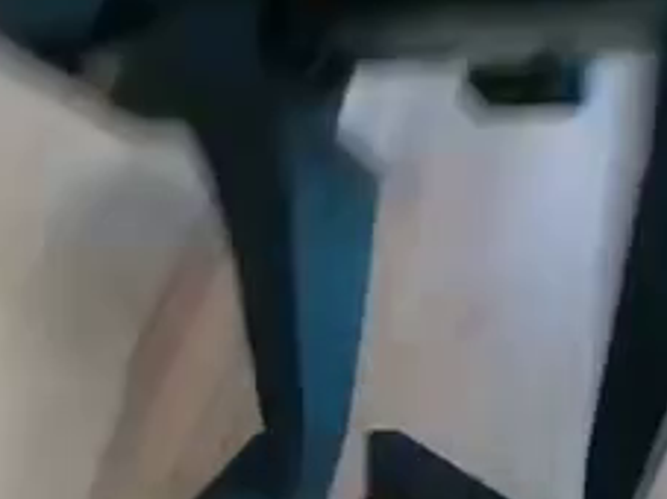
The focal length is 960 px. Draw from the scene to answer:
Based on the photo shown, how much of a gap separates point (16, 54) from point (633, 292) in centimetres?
11.3

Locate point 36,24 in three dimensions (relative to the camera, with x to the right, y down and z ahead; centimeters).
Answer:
(-5.3, -4.0, 16.7)

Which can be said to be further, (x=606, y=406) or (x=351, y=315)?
(x=351, y=315)

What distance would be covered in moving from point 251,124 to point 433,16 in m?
0.033

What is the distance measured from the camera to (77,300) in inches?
7.93

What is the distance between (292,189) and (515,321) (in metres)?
0.090

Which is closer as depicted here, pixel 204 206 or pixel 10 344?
pixel 10 344

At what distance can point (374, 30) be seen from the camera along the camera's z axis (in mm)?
158

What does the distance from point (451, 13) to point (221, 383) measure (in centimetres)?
8.9

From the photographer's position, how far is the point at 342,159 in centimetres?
17.7

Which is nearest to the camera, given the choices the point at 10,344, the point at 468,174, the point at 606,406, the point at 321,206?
the point at 606,406

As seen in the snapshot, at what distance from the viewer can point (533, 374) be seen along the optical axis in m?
0.218

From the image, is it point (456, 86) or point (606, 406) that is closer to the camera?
point (606, 406)

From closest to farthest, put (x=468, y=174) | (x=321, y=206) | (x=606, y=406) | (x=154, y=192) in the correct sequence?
(x=606, y=406) → (x=321, y=206) → (x=154, y=192) → (x=468, y=174)

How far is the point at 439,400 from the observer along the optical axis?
20.8 cm

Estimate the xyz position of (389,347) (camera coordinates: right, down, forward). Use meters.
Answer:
(0.012, 0.022, 0.213)

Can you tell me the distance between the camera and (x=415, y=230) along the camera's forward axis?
235 mm

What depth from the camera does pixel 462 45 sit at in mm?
157

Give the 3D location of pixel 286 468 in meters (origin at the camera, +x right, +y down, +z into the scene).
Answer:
(-0.005, 0.021, 0.092)

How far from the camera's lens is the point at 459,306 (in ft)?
0.738

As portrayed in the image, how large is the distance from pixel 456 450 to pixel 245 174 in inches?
3.22

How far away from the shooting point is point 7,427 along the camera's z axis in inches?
7.12

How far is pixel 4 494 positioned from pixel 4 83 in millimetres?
108
